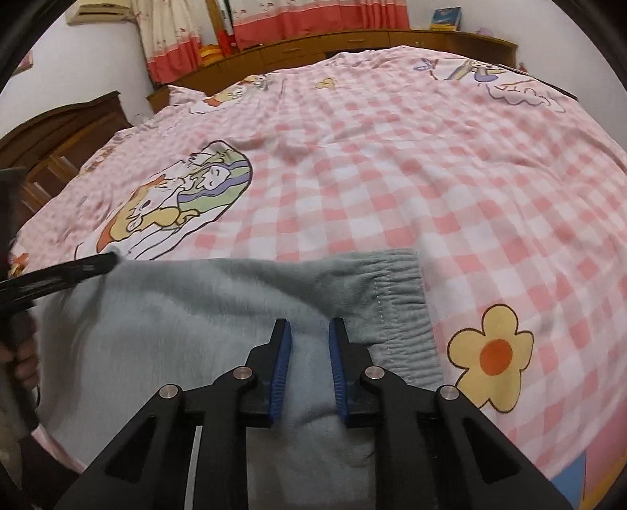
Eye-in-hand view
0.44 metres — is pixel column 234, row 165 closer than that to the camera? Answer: Yes
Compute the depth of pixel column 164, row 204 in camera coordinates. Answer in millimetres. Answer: Roughly 247 millimetres
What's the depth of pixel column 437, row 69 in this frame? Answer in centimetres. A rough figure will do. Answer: Roughly 40 centimetres
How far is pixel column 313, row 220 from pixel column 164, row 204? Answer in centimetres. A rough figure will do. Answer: Roughly 19 centimetres
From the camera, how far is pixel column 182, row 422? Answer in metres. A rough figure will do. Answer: Roughly 0.06 metres
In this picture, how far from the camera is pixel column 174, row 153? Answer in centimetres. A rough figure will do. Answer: Roughly 41 centimetres
